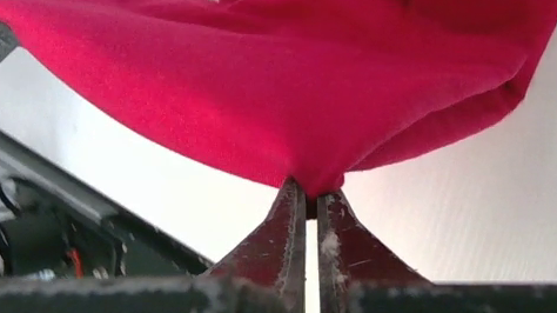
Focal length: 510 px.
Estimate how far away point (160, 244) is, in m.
0.441
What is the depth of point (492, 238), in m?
0.272
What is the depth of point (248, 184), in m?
0.376
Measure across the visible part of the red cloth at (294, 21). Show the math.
Actual size ≈ 25.4 cm
Opposite edges: (0, 21), (556, 21)
Size in pixels = 556 - 0 = 556 px
